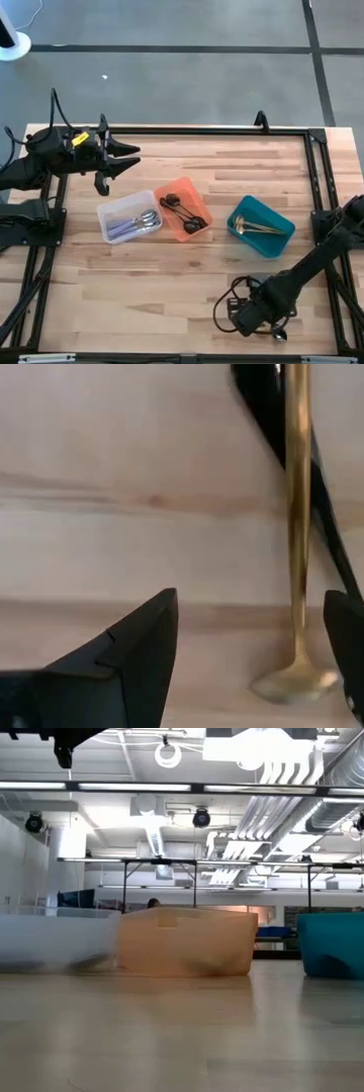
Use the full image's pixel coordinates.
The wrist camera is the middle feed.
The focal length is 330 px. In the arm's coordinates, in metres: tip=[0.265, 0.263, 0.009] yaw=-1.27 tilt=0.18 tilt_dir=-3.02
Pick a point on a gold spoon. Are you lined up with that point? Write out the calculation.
Gold spoon: pixel (297, 546)
Where the gripper would land: (258, 573)
Error right in the picture ≈ 0.013 m
Error up in the picture ≈ 0.013 m
Picture right, in the arm's axes = (cos(yaw), sin(yaw)) = (cos(-1.27), sin(-1.27)) = (0.296, -0.955)
Picture up, in the arm's axes = (-sin(yaw), cos(yaw)) = (0.955, 0.296)
Move = error right × picture right + error up × picture up = 0.013 × (0.296, -0.955) + 0.013 × (0.955, 0.296) = (0.016, -0.009) m
Target = tip + move = (0.265, 0.263) + (0.016, -0.009) = (0.281, 0.254) m
Distance to move = √(0.016² + (-0.009)²) = 0.018 m
Lined up (within 0.02 m)? 0.018 < 0.02, so yes
